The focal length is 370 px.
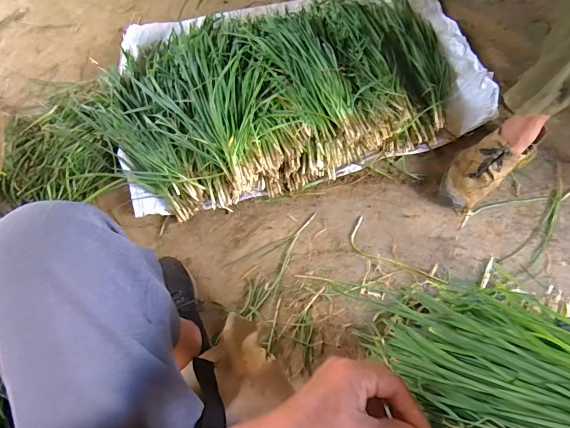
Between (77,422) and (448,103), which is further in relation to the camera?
(448,103)

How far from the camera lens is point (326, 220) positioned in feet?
2.678

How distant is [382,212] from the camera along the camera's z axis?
0.819 meters

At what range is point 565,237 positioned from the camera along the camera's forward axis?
2.579ft

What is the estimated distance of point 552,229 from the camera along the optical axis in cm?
79.6

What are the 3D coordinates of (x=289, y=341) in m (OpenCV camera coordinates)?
(0.009, 0.252, 0.738)

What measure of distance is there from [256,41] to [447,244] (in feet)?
1.966

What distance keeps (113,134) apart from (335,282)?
588mm

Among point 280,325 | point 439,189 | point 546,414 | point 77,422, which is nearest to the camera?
point 546,414

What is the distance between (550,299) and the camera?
68.5 centimetres

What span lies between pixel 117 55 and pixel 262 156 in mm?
529

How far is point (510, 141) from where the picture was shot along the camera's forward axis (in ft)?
2.481

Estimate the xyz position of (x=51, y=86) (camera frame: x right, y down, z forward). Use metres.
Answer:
(-0.577, -0.316, 0.921)

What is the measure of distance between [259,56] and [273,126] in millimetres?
161

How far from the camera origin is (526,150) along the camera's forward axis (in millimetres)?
782

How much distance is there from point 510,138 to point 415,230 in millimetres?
264

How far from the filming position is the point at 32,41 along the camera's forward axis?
96.5 cm

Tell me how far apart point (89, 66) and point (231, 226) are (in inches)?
21.90

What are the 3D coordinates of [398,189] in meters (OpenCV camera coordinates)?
(0.255, -0.055, 0.835)

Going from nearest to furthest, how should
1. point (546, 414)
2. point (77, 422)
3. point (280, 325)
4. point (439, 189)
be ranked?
point (546, 414)
point (77, 422)
point (280, 325)
point (439, 189)

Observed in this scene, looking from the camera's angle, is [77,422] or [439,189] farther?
[439,189]

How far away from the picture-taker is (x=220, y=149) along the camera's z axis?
712mm
